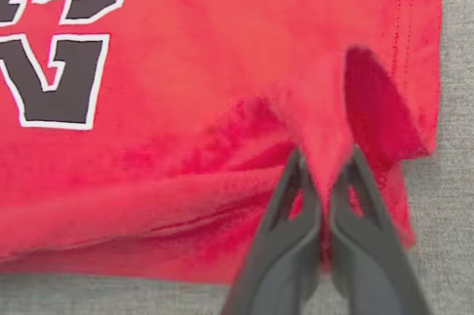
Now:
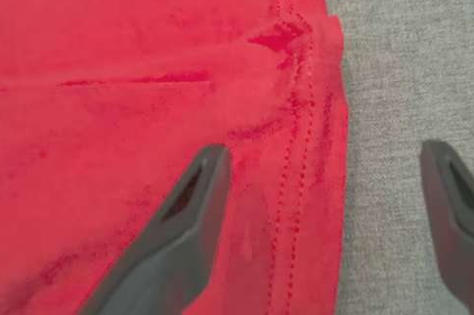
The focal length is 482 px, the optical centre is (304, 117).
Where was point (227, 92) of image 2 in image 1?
[353, 16]
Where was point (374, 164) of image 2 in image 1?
out of view
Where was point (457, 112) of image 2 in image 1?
out of view
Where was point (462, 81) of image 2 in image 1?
out of view
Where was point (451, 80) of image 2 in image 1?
out of view
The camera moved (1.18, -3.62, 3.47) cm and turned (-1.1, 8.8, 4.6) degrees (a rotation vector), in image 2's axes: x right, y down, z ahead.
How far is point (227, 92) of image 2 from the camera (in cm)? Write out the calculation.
Match in image 1: (353, 16)
Lens distortion: small
Without the rotation = (353, 16) rotated by (1.1, -8.8, -4.6) degrees = (270, 6)
Disparity in y = 6 - 92 = -86 px
Pixels from centre = 6 - 117 = -111 px
Depth = (focal length * move down - pixels from centre * move ahead) / disparity = (482 * (-3.62) - (-111) * 3.47) / (-86) = (-1744.84 - (-385.17)) / (-86) = -1359.67 / (-86) = 15.8 cm
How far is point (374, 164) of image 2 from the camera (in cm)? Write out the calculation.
Match in image 1: out of view, so can't triangulate
Estimated depth ~ 15.4 cm
